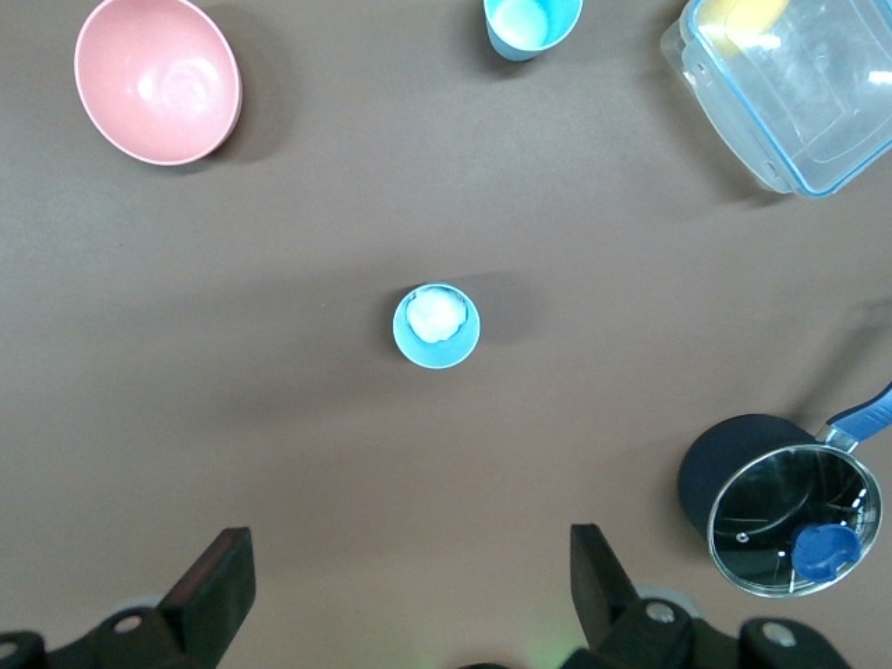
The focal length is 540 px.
How far off are the gripper fingertips from the cup at (432, 354)? Reply in plain English.
The cup at (432, 354) is 37.9 centimetres away.
